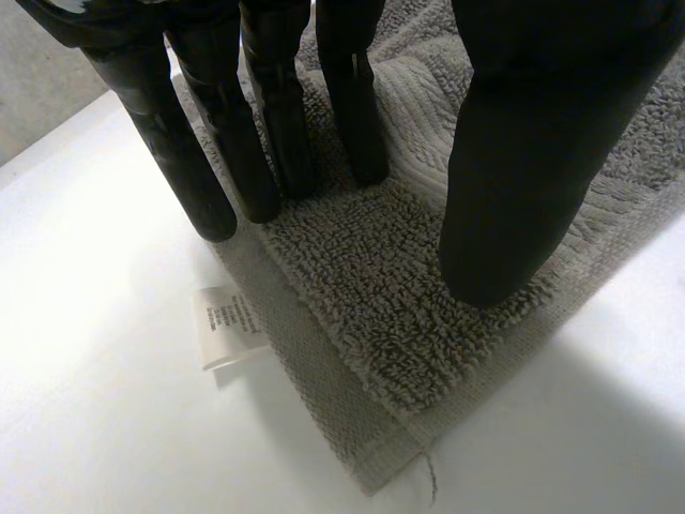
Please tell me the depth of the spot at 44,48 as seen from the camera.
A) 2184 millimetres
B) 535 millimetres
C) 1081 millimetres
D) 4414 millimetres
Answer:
B) 535 millimetres
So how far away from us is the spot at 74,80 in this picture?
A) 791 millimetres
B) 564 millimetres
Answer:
B) 564 millimetres
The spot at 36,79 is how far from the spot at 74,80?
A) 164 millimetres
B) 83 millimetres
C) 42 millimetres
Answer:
C) 42 millimetres
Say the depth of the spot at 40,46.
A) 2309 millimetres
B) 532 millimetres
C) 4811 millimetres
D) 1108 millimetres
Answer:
B) 532 millimetres
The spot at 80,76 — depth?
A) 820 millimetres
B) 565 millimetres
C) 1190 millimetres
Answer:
B) 565 millimetres
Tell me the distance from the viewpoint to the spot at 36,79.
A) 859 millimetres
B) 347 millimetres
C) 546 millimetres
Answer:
C) 546 millimetres
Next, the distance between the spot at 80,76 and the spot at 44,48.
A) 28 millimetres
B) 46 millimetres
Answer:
B) 46 millimetres
